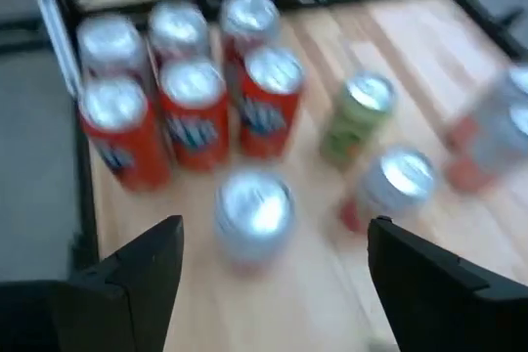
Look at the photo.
is the green can at pixel (366, 99) too wide for a gripper opening of 10 cm? Yes or no?
no
The green can at pixel (366, 99) is the goal: which vertical direction on screen gets the silver-topped can at pixel (398, 180) there?
up
Given that the green can at pixel (366, 99) won't move, must the red can at pixel (194, 97) go left or right to reach it?
right
Is the width of the red can at pixel (194, 97) smaller than 10 cm? Yes or no?
yes
Which vertical direction in the frame gets the silver-topped can at pixel (398, 180) over to the red can at pixel (194, 97)?
up
Which way, left or right, should the red can at pixel (194, 97) be dragged across the image to reach the silver-topped can at pixel (398, 180)?
right
